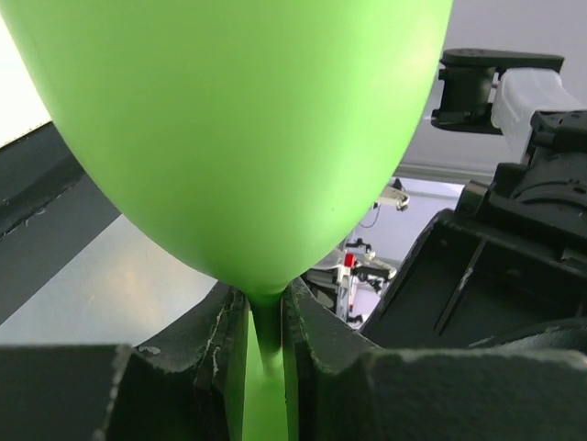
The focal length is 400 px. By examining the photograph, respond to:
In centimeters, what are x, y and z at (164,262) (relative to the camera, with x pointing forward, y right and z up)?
(56.6, -18.8, -6.1)

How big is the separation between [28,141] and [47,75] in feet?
1.023

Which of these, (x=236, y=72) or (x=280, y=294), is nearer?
(x=236, y=72)

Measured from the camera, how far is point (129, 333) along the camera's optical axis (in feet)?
1.667

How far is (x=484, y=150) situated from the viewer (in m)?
0.882

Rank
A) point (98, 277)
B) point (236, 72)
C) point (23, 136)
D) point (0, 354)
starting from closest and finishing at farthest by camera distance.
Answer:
point (0, 354) < point (236, 72) < point (23, 136) < point (98, 277)

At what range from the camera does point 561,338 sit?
0.151 m

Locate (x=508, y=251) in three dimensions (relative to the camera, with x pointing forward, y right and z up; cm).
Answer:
(17.1, 9.0, -1.3)

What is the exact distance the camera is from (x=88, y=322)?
429mm

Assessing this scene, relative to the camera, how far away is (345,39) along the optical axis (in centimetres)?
6.5

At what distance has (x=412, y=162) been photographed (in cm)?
93.5

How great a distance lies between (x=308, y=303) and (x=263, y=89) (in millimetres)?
56

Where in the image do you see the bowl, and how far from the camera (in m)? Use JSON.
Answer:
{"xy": [241, 138], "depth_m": 0.072}

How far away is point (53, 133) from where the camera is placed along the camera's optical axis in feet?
1.139

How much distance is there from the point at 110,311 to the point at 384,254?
247.2 centimetres

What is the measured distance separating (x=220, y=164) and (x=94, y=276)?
416mm

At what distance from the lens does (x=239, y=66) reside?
0.065 meters

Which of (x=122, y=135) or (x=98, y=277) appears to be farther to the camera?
(x=98, y=277)
